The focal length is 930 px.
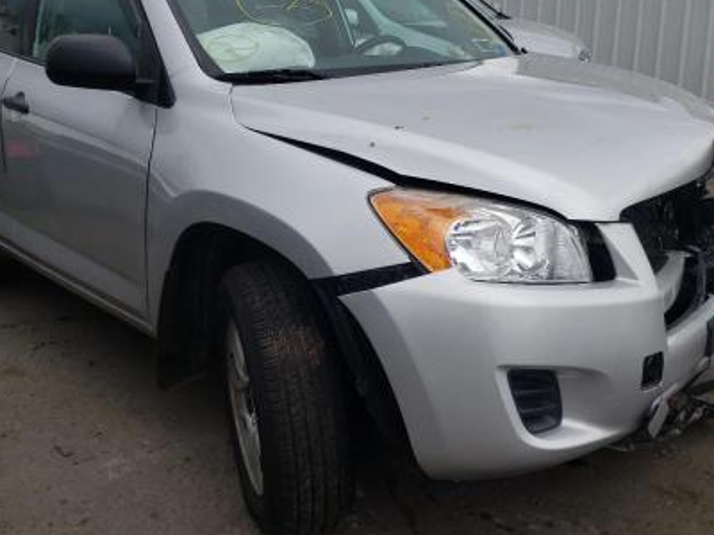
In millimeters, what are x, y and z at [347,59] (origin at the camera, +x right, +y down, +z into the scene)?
(-33, -693, 3050)

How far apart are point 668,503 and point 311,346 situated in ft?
4.17

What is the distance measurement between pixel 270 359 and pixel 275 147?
551 millimetres

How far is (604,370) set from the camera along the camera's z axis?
7.02 ft

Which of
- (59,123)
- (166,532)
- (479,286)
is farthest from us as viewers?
(59,123)

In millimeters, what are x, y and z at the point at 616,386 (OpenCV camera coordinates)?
(603, 274, 2168)

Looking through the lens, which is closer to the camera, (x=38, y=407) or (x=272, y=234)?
(x=272, y=234)

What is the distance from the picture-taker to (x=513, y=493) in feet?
9.50

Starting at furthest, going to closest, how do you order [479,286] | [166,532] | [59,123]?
[59,123]
[166,532]
[479,286]

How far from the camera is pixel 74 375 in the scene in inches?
149

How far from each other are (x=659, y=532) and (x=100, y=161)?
2.05 m

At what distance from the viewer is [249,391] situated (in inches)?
103

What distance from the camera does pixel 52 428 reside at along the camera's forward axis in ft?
11.0

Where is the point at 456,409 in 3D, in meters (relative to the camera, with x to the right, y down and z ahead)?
(0.23, 0.32, 2.14)

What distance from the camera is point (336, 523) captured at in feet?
8.37

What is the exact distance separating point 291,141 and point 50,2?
165cm

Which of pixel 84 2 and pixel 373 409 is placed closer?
pixel 373 409

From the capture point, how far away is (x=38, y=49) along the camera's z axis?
3.54 metres

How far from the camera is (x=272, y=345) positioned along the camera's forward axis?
234cm

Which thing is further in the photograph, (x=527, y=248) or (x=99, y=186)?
(x=99, y=186)

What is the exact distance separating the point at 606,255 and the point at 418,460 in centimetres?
66

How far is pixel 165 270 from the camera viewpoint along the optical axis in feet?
9.10

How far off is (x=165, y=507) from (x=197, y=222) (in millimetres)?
910
